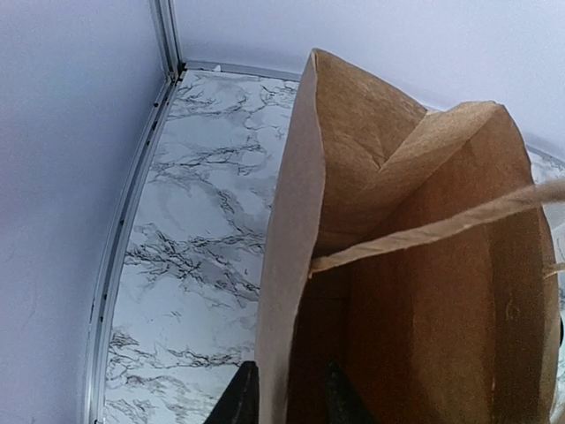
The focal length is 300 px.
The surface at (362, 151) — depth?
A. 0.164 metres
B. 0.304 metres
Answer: A
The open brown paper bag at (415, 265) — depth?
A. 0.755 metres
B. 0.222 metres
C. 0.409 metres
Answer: B
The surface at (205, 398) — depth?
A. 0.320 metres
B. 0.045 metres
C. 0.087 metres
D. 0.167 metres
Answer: A
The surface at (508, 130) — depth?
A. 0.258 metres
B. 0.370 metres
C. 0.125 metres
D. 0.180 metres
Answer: C
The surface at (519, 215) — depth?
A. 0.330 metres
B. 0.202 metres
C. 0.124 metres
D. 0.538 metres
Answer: C
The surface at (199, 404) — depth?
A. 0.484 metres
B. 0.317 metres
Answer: B
